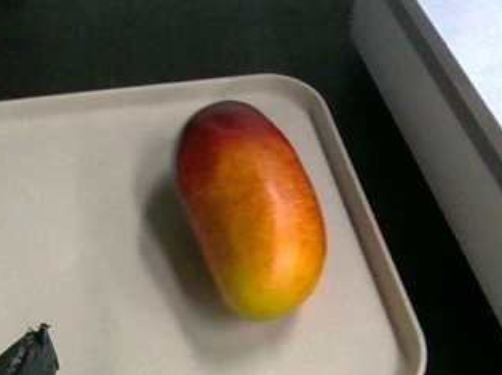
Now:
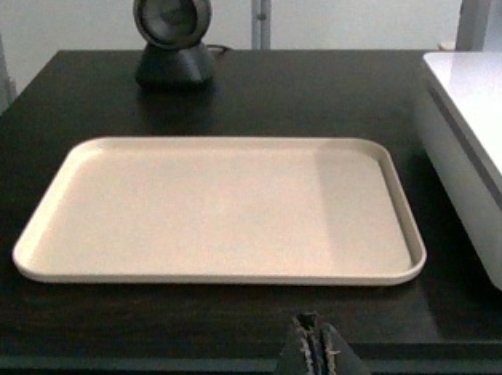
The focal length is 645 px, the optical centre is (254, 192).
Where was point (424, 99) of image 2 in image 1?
[375, 10]
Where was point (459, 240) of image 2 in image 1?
[460, 281]
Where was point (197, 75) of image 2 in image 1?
out of view
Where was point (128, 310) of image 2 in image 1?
out of view
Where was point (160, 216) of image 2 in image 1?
out of view
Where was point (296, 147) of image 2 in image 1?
[176, 98]
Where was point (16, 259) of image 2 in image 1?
out of view
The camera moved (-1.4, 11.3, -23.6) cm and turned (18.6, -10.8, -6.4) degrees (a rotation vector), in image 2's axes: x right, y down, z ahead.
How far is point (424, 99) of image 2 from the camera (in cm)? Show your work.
In image 1: (375, 10)
Lens distortion: small
With the camera's turn undone = (375, 10) rotated by (-18.6, 10.8, 6.4) degrees = (510, 242)
Disparity in y = 242 - 99 = 143 px
Pixels from centre = 242 - 192 = 50 px
Depth = (focal length × move down - pixels from centre × move ahead) / disparity = (645 × 11.3 - 50 × (-23.6)) / 143 = (7288.5 - (-1180)) / 143 = 8468.5 / 143 = 59.2 cm
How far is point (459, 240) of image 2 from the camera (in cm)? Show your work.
In image 1: (460, 281)
Lens distortion: small
With the camera's turn undone = (460, 281) rotated by (-18.6, 10.8, 6.4) degrees = (613, 569)
Disparity in y = 569 - 240 = 329 px
Pixels from centre = 569 - 192 = 377 px
Depth = (focal length × move down - pixels from centre × move ahead) / disparity = (645 × 11.3 - 377 × (-23.6)) / 329 = (7288.5 - (-8897.2)) / 329 = 16185.7 / 329 = 49.2 cm
